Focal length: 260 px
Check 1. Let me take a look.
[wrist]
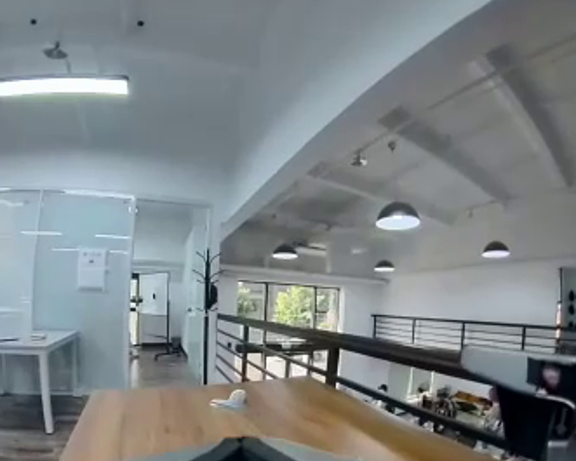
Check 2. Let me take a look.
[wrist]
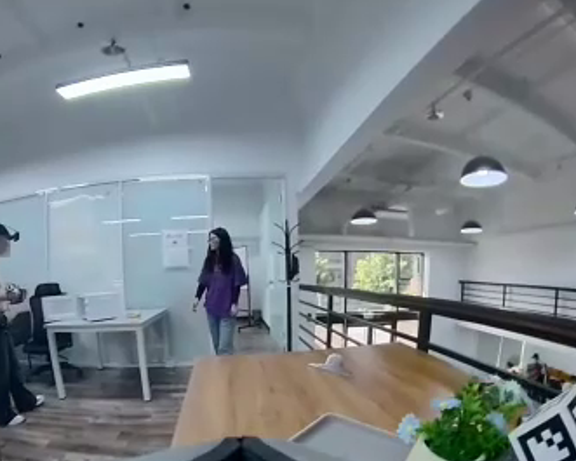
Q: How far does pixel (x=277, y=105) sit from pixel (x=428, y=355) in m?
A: 3.38 m.
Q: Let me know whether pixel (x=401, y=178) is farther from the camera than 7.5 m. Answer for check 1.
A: No.
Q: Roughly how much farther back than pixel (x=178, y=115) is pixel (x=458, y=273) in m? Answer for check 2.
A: 3.38 m.
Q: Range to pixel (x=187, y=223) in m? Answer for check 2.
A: 3.08 m.
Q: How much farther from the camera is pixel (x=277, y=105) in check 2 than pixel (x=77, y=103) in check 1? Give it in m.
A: 0.96 m.
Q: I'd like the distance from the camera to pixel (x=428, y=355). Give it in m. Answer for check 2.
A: 1.00 m.
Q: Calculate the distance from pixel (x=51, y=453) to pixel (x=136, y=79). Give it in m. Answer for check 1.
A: 3.64 m.
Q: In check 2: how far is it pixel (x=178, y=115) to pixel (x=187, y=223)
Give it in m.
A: 1.42 m.
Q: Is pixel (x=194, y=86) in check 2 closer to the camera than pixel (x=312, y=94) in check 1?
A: No.
